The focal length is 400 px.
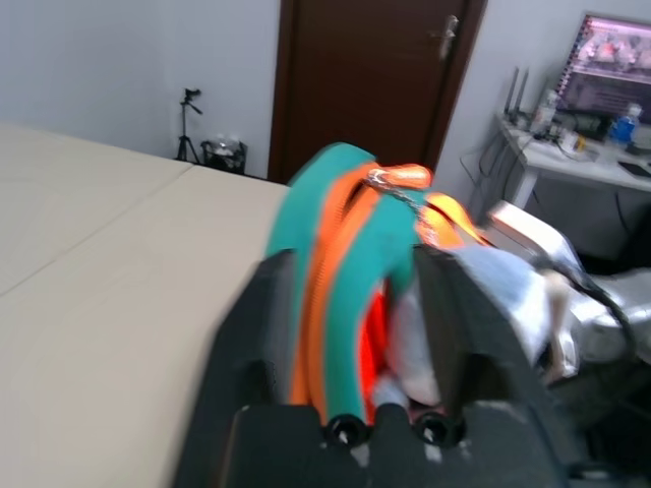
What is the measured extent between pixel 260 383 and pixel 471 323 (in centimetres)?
4.5

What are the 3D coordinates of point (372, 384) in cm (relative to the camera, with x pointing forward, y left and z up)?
(19.2, -2.3, -6.6)

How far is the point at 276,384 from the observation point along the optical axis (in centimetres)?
8.1

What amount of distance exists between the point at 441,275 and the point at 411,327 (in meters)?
0.09

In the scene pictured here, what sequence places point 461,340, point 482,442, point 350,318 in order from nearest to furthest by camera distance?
point 482,442 → point 461,340 → point 350,318

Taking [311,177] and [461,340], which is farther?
[311,177]

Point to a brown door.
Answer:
[366,82]

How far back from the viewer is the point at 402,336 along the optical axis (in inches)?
7.33

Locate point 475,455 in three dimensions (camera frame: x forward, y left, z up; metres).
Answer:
(0.056, -0.021, -0.030)

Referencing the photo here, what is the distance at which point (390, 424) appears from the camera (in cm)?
6.2

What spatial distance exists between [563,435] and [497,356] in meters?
0.02

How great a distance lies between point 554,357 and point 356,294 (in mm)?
149

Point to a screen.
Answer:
(610, 61)

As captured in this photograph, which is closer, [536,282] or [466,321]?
[466,321]

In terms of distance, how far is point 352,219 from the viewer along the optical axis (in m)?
0.20

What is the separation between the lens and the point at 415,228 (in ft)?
0.69

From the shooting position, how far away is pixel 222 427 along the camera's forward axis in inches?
2.62

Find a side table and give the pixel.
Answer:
(570,164)

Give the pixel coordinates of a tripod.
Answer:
(183,135)

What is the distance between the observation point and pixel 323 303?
182 mm

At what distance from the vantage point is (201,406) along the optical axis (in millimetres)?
70
